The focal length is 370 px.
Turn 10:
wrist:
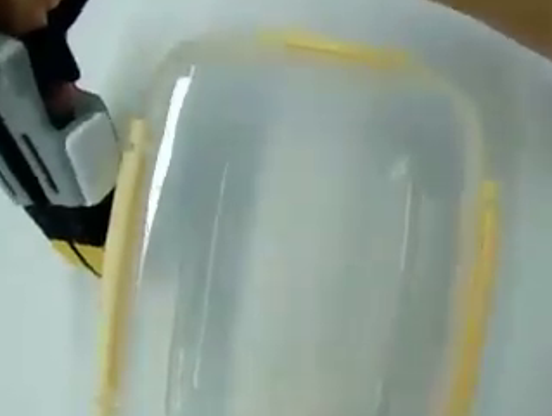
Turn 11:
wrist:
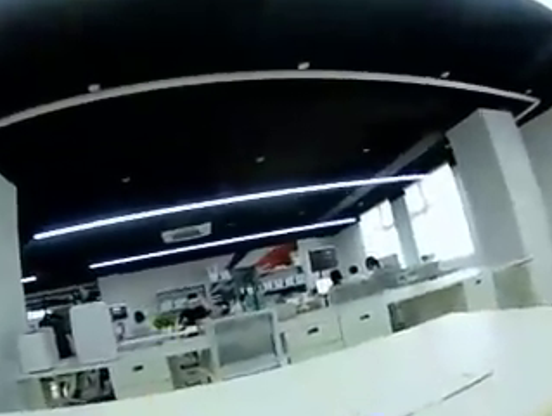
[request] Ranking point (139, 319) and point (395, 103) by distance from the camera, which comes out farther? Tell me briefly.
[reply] Comparing point (395, 103) and point (139, 319), the more distant object is point (139, 319).
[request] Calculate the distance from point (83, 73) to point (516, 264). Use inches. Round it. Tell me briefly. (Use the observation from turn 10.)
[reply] As the crow flies, point (83, 73) to point (516, 264) is 12 inches.
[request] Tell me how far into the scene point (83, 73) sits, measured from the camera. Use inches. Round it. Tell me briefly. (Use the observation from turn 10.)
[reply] The depth of point (83, 73) is 9 inches.
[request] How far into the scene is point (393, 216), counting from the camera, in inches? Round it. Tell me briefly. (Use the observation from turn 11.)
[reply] Point (393, 216) is at a depth of 213 inches.
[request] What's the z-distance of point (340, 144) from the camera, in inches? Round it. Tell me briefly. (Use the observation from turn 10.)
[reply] The range from the camera to point (340, 144) is 8 inches.
